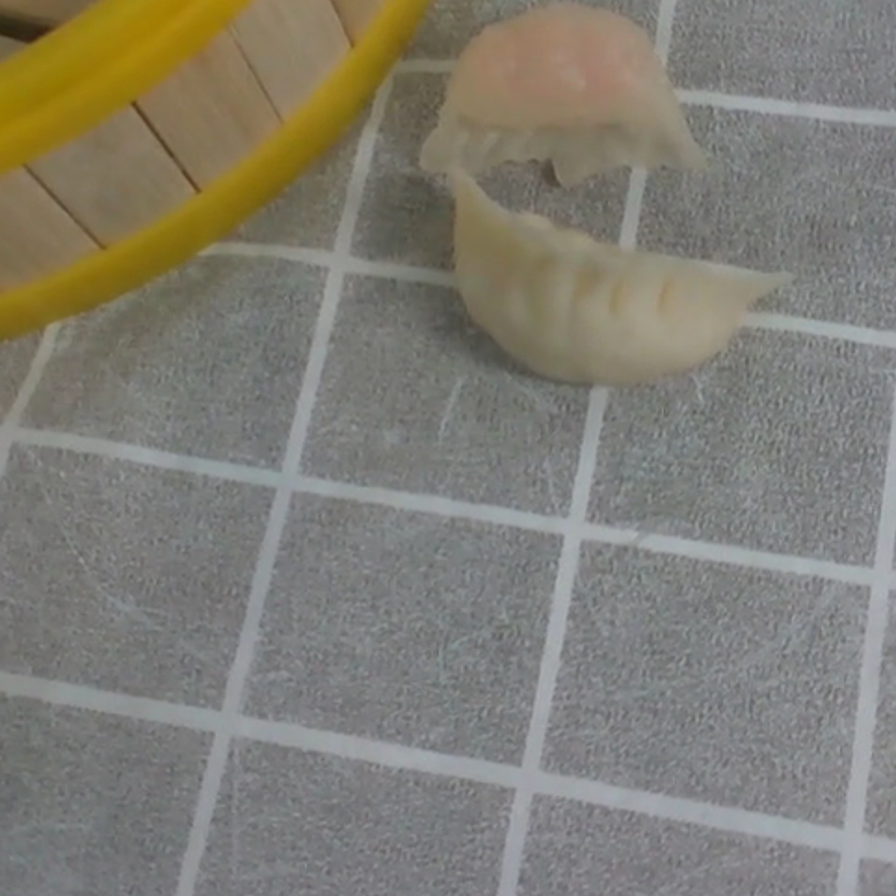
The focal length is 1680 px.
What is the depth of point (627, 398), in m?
0.28
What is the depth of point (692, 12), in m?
0.30
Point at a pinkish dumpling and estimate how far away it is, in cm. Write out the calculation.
Location: (556, 95)
Opposite edges: (448, 84), (679, 105)
Size in pixels = √((679 − 448)² + (105 − 84)²) = 232 px
Real size ≈ 4.0 cm
Distance from the camera = focal length × real size ÷ size in pixels = 1680 × 4.0 ÷ 232 = 29.0 cm
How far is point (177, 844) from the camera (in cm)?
26.2
